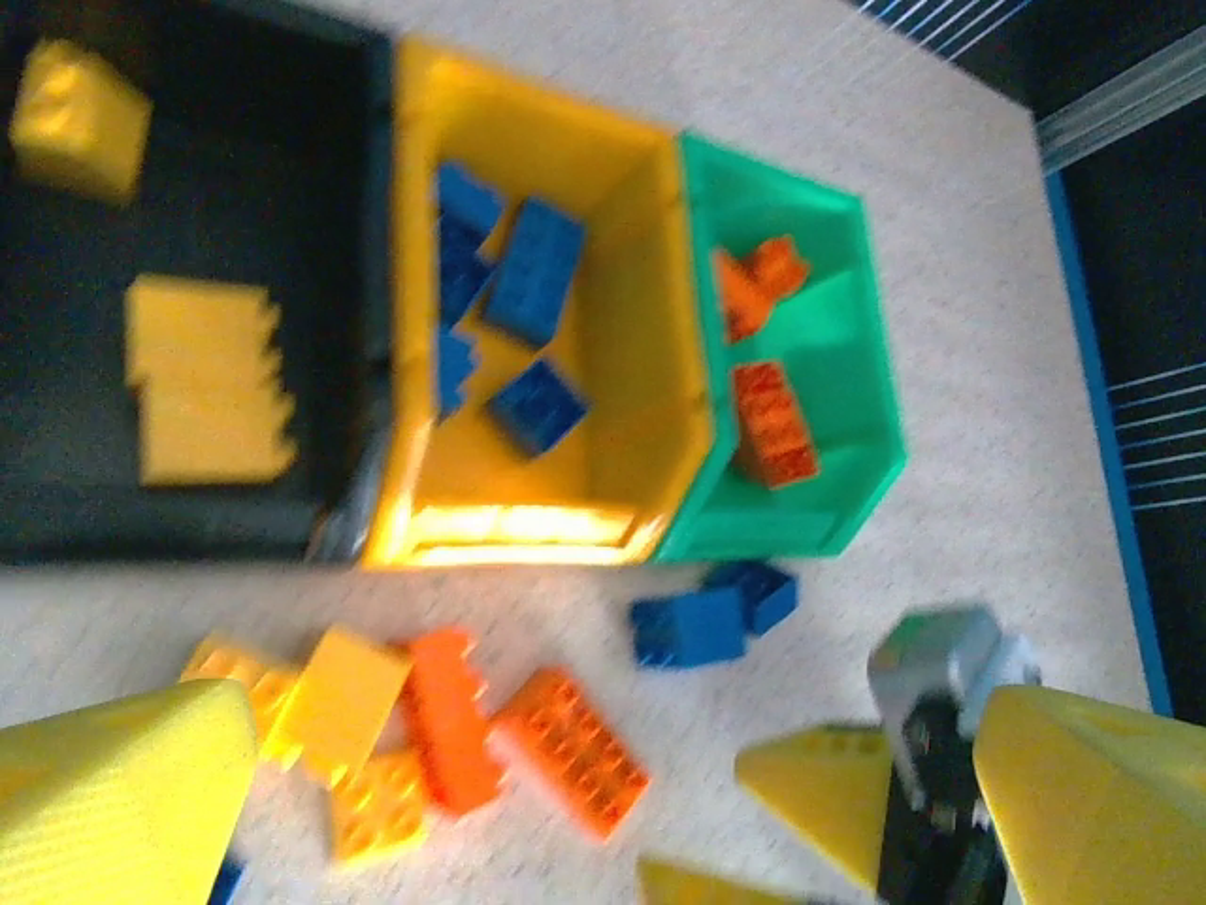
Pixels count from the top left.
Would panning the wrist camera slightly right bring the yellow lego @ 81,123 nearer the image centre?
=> no
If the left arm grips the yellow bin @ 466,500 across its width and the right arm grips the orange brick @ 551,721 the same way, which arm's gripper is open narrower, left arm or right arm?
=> right arm
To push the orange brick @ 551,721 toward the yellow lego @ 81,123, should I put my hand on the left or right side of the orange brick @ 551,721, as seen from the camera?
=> right
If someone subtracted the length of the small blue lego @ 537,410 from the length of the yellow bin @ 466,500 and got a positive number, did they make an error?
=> no
